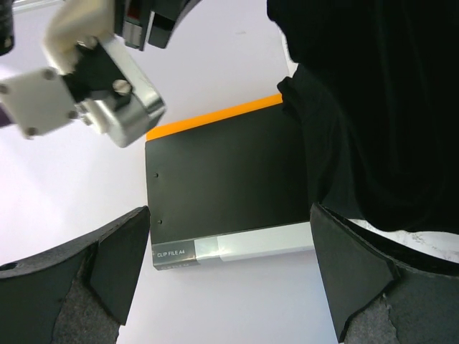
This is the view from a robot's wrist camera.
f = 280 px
Aligning the TCP with the black t-shirt at 380,107 requires a shift to the right.
Only counting the approach direction, the black t-shirt at 380,107 is forward of the fingertip plane by 55mm.
